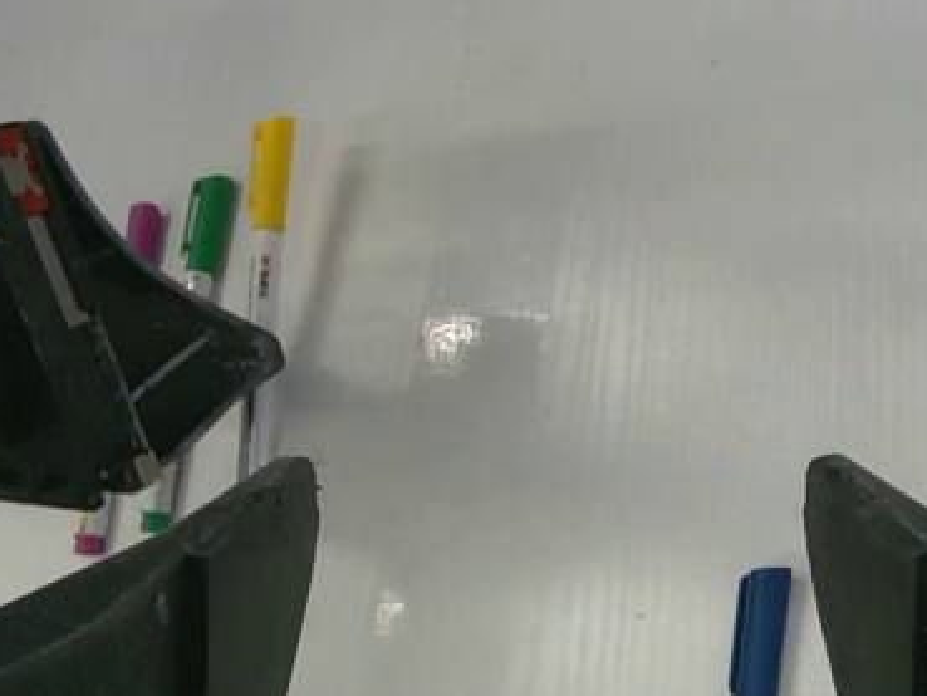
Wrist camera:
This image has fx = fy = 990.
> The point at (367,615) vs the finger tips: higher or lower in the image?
Lower
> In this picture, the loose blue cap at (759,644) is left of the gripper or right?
Right
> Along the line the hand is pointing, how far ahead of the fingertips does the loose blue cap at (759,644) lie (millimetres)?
25 mm
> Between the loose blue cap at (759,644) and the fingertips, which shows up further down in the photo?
The loose blue cap at (759,644)
